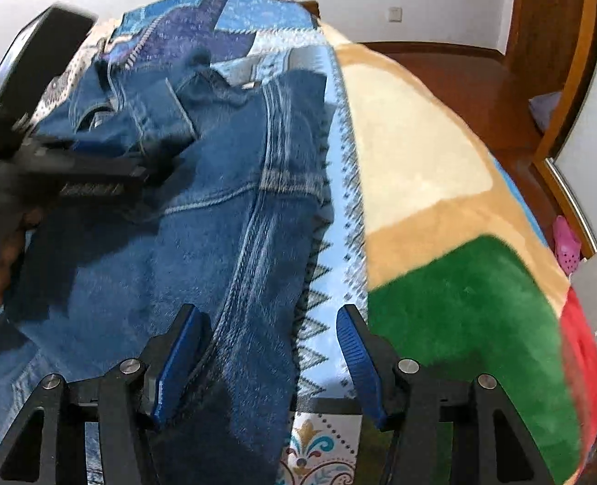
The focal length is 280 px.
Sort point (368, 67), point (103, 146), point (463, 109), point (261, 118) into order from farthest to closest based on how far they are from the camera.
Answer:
point (463, 109) → point (368, 67) → point (103, 146) → point (261, 118)

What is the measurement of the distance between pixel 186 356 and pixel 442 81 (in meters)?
1.621

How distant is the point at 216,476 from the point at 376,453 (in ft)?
0.209

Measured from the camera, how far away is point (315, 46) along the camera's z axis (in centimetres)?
30.1

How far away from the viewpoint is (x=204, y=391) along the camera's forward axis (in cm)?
9.6

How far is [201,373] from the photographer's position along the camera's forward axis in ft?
0.324

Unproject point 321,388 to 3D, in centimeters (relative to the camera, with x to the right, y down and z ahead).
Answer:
(1.1, 6.0, 10.6)

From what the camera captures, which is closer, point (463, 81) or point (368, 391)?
point (368, 391)

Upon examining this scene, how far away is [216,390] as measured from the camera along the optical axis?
9.7 cm

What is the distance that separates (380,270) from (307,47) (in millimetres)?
318

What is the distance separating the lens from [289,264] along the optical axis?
0.417ft

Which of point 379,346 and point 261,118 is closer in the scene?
point 379,346

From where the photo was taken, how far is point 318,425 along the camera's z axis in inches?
3.81

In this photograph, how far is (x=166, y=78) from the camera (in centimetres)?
22.5

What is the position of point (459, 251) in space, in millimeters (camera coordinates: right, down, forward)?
(85, 5, 132)

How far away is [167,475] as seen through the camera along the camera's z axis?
0.245 ft

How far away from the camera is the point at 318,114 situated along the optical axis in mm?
167

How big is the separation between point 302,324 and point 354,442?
59mm

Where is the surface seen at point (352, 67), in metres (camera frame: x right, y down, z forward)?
(0.061, -0.178, 0.247)

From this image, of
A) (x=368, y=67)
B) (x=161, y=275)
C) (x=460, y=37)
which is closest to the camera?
(x=161, y=275)

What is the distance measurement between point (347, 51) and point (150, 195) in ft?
0.911

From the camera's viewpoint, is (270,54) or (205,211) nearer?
(205,211)

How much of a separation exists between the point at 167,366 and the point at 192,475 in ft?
0.180
